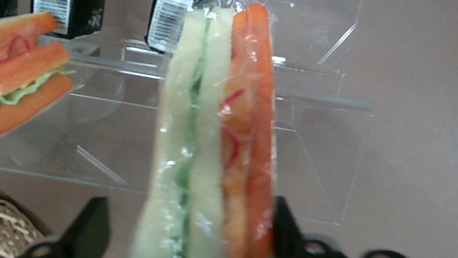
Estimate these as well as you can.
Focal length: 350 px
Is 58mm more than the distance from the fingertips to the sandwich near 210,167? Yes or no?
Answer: yes
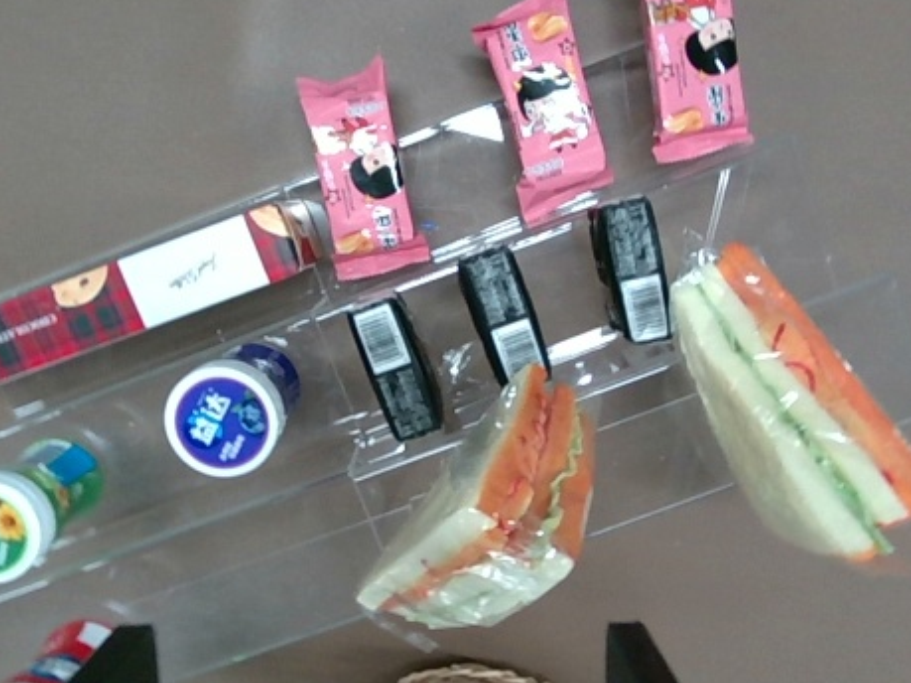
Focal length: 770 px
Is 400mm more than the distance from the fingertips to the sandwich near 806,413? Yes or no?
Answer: yes
